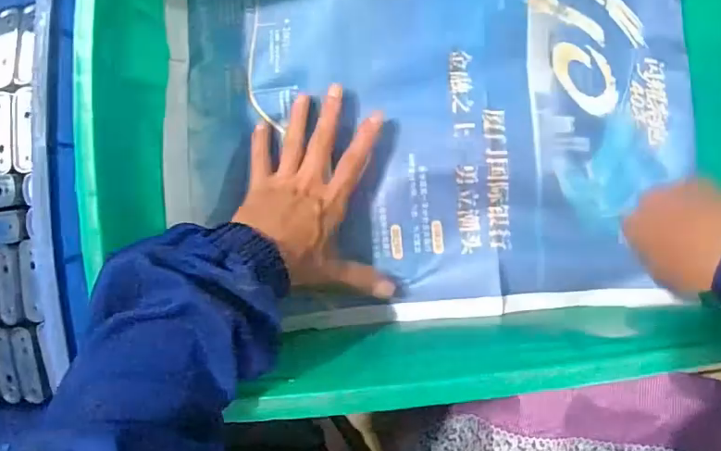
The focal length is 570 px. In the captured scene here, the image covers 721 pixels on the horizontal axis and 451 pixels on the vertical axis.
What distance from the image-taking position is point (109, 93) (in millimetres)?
345

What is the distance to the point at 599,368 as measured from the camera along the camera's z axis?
1.066 ft

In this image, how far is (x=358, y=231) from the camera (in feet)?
1.526

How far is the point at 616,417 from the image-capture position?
1.591 ft

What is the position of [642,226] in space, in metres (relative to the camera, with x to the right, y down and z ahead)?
(0.189, 0.000, 0.352)

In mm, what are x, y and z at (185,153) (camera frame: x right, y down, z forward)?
(-148, -60, 459)

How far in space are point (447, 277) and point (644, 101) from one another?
226 millimetres

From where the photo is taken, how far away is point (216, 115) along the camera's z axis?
46.6 cm

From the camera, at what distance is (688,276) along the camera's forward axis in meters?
0.357

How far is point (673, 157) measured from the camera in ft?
1.385

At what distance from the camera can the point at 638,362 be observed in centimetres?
32.3

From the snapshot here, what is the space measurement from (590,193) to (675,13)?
0.575 ft

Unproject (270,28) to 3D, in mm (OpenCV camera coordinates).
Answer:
(-79, -162, 452)

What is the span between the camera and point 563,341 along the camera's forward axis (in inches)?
13.97
